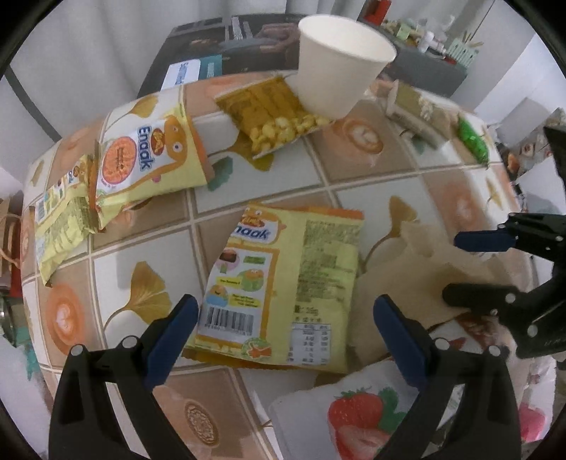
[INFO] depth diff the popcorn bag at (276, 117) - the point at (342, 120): -1 inch
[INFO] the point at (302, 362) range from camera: 4 inches
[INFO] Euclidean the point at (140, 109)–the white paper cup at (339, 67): 8 inches
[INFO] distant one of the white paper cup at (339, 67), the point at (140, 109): the point at (140, 109)
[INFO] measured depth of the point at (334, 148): 7 inches
